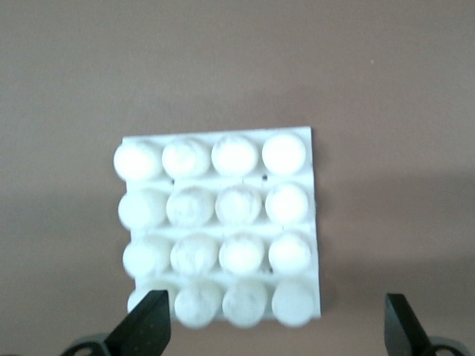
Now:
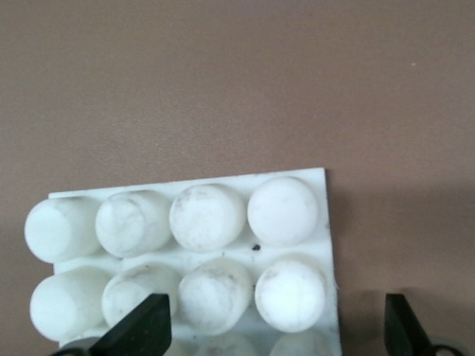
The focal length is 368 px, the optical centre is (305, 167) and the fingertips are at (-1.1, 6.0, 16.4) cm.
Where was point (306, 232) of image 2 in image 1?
[298, 168]
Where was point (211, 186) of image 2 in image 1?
[238, 136]
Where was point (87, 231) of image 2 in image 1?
[155, 163]
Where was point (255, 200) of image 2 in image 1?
[267, 146]
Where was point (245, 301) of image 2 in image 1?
[259, 209]
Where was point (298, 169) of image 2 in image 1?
[294, 127]
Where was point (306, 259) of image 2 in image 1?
[297, 184]
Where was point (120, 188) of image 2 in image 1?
[173, 136]
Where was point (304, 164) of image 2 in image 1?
[297, 124]
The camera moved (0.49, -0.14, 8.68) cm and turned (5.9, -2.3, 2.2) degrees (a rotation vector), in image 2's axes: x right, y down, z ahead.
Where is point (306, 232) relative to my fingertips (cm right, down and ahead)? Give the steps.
In image 1: (298, 168)
Lens distortion: small
Without the rotation = (298, 168) rotated by (-5.9, 2.3, -2.2) degrees = (314, 206)
Disparity in y = 206 - 232 = -26 px
Pixels from centre = 206 - 167 = 39 px
Depth = (focal length × move down - pixels from centre × move ahead) / disparity = (368 × (-0.14) - 39 × 8.68) / (-26) = (-51.52 - 338.52) / (-26) = -390.04 / (-26) = 15.0 cm
Right of the camera = (x - centre x) × depth / focal length = (306 - 305) × 15.0 / 368 = 0.0 cm
Down from the camera = (y - centre y) × depth / focal length = (232 - 167) × 15.0 / 368 = 2.6 cm
Offset = (right, down, depth) - fingertips = (0.0, 2.6, 15.0) - (-1.1, 6.0, 16.4) = (1.1, -3.4, -1.4) cm
Between the fingers? no
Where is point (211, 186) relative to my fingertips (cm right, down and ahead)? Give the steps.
In image 1: (238, 136)
Lens distortion: small
Without the rotation = (238, 136) rotated by (-5.9, 2.3, -2.2) degrees = (253, 176)
Disparity in x = 253 - 211 = 42 px
Pixels from centre = 253 - 305 = -52 px
Depth = (focal length × move right - pixels from centre × move ahead) / disparity = (368 × 0.49 - (-52) × 8.68) / 42 = (180.32 - (-451.36)) / 42 = 631.68 / 42 = 15.0 cm
Right of the camera = (x - centre x) × depth / focal length = (211 - 305) × 15.0 / 368 = -3.8 cm
Down from the camera = (y - centre y) × depth / focal length = (186 - 167) × 15.0 / 368 = 0.8 cm
Offset = (right, down, depth) - fingertips = (-3.8, 0.8, 15.0) - (-1.1, 6.0, 16.4) = (-2.7, -5.2, -1.4) cm
Between the fingers? no
